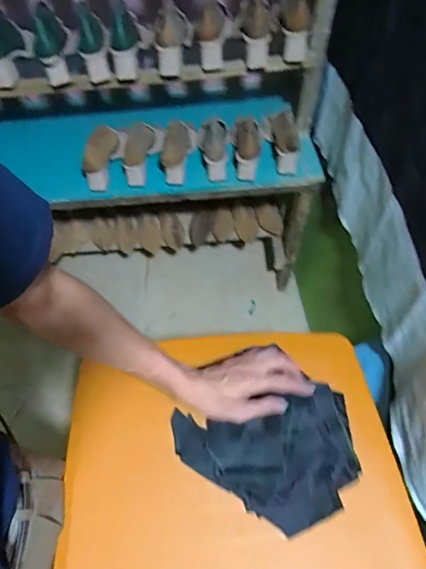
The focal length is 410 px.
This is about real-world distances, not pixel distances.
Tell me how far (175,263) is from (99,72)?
36.83 inches

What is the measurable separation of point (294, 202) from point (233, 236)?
0.307 metres

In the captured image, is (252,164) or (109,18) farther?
(252,164)

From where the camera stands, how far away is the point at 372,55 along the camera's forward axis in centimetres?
84.8

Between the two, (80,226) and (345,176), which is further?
(80,226)

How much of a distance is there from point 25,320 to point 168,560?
0.390 meters

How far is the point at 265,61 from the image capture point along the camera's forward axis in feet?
3.048

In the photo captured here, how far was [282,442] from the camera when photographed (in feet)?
2.010

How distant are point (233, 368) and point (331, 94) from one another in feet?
2.489

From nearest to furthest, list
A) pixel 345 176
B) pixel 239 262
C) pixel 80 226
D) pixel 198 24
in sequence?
pixel 198 24 → pixel 345 176 → pixel 80 226 → pixel 239 262

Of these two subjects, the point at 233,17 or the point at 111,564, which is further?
the point at 233,17

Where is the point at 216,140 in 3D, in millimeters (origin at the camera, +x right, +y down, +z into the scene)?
(9, -368, 1037)

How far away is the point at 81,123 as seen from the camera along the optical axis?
3.705 ft

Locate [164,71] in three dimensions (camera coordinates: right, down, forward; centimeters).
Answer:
(-11.6, -51.0, 95.7)

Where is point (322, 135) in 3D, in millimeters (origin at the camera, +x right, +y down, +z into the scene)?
(299, -409, 1128)

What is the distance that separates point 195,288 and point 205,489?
44.69 inches

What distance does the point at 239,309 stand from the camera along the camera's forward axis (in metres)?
1.652

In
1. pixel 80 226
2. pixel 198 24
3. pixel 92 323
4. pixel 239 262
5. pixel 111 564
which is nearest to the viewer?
pixel 92 323

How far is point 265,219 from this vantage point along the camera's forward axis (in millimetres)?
1523

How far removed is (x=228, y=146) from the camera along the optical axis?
1085mm

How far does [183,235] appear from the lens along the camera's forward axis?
143.6 centimetres

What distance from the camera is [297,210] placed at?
1.263 m

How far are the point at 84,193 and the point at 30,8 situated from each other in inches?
17.35
